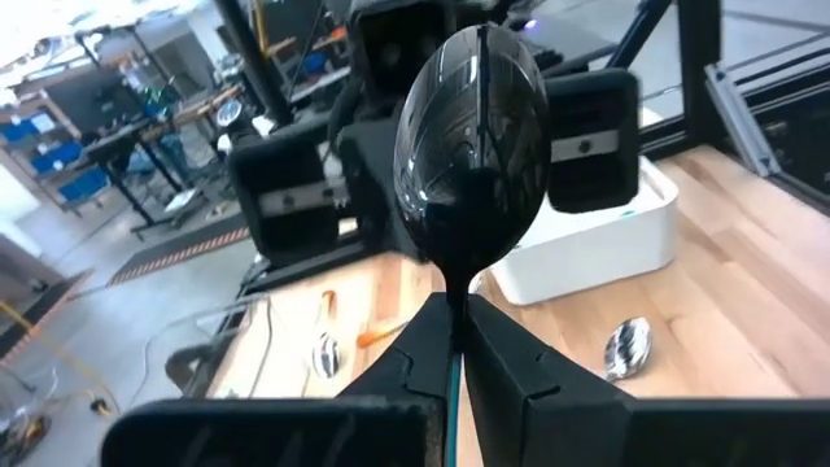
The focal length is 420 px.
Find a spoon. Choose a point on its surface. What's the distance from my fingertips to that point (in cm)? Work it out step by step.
Where the fingertips would meet: at (457, 310), depth ≈ 11.0 cm
Spoon: at (627, 348), depth ≈ 35.2 cm
Forward = object depth - fingertip depth = 35.2 - 11.0 = 24.2 cm
Right of the fingertips ≈ 16.5 cm
Down from the fingertips ≈ 7.4 cm
Straight-line distance = √(forward² + right² + down²) = √(24.2² + 16.5² + 7.4²) = 30.2 cm
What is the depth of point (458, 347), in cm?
9.0
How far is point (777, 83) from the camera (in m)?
0.577
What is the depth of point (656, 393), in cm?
32.9
